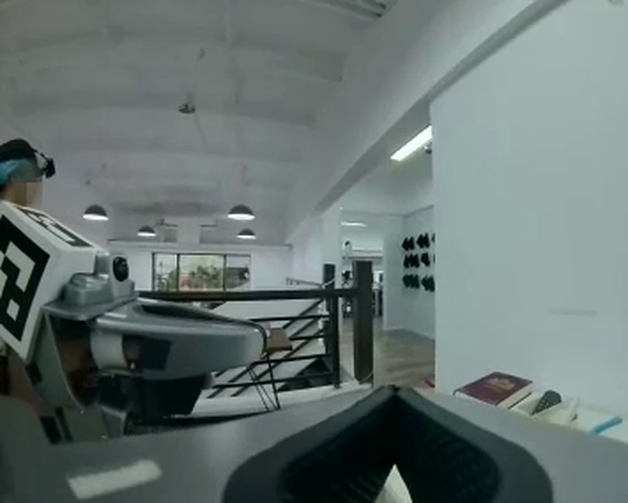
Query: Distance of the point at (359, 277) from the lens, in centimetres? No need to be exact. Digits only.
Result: 230
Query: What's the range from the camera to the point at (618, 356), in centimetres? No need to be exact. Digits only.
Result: 35
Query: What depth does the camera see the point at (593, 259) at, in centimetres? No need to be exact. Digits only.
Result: 45
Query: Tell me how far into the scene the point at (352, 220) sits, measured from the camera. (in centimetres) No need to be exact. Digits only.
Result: 482
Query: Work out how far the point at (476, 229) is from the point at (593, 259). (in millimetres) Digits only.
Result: 490
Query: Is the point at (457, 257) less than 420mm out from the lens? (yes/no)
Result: no
